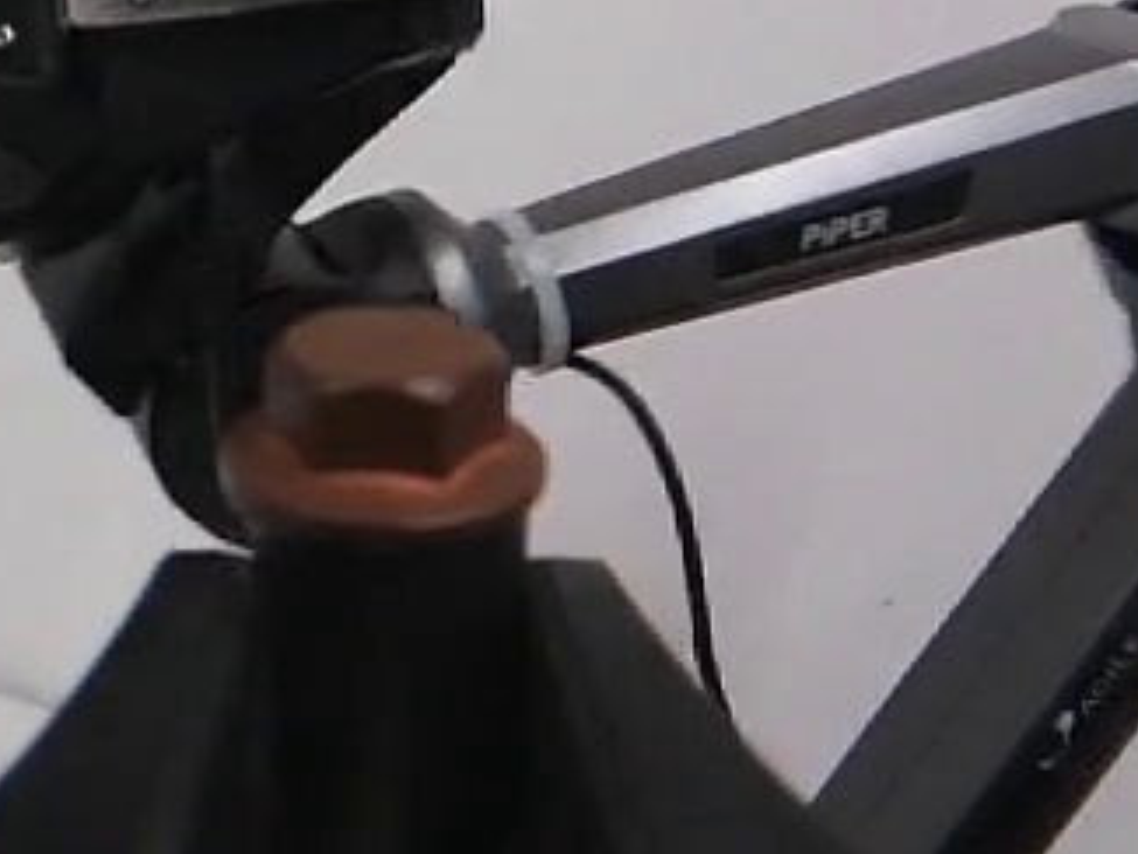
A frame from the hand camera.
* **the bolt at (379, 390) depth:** 4 inches
